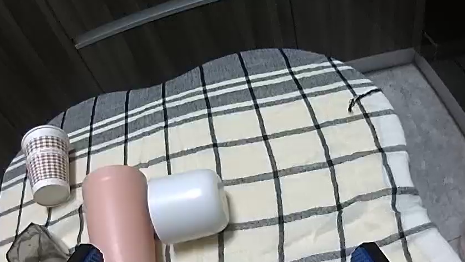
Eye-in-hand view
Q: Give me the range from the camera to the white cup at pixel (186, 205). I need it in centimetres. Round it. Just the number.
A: 30
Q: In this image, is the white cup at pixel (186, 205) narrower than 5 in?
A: Yes
